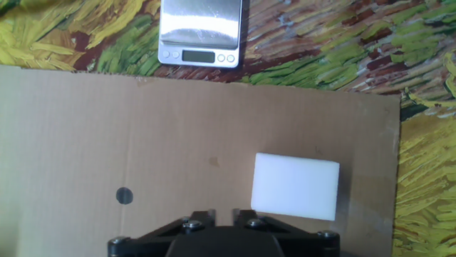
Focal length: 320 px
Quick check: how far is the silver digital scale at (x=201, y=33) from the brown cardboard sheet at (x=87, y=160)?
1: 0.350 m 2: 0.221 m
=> 2: 0.221 m
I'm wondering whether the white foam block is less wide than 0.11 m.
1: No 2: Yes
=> 2: Yes
